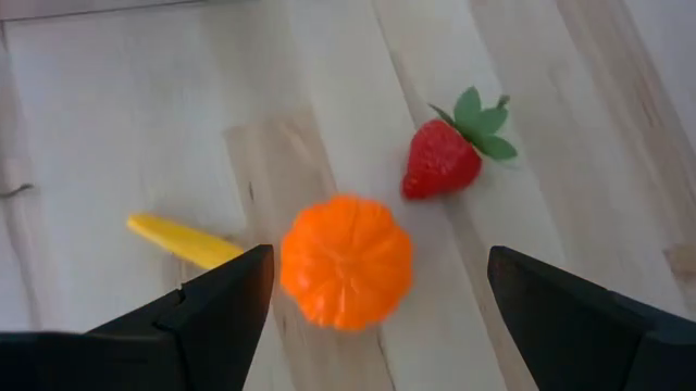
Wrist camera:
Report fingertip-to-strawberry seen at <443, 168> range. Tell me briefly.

Looks like 0.051 meters.

